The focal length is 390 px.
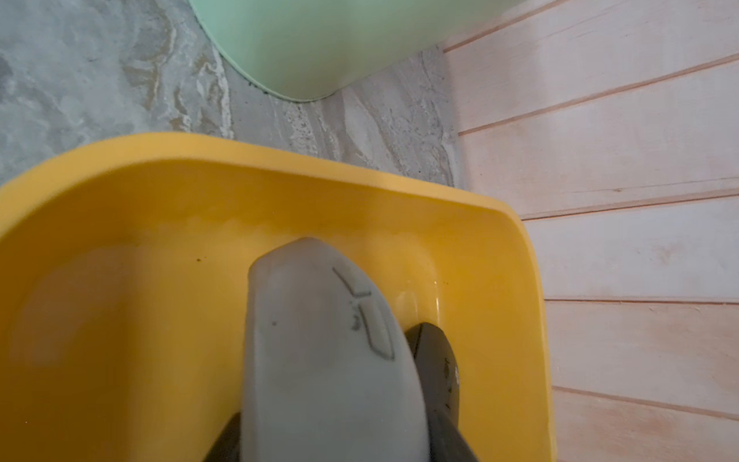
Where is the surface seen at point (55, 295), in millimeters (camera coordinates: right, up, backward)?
(-94, -18, -110)

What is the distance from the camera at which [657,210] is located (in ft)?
0.873

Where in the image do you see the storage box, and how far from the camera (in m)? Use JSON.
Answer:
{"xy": [169, 157], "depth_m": 0.079}

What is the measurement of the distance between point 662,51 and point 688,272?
5.14 inches

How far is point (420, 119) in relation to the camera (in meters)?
0.266

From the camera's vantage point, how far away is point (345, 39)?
5.48 inches

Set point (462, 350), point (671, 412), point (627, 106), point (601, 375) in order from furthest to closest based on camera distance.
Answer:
1. point (601, 375)
2. point (671, 412)
3. point (627, 106)
4. point (462, 350)

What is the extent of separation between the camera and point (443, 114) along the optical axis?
28.9 centimetres

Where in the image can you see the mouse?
(326,384)

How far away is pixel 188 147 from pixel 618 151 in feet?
0.930

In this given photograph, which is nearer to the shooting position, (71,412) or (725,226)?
(71,412)

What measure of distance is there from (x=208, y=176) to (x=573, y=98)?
0.897 feet

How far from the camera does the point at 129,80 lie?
131 millimetres

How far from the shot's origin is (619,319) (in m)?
0.296

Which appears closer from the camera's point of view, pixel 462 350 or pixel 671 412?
pixel 462 350

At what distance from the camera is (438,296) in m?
0.247

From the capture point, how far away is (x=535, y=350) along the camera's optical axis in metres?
0.210

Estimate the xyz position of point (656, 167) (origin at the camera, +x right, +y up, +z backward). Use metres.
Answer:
(0.183, 0.039, -0.262)

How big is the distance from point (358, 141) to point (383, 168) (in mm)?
25
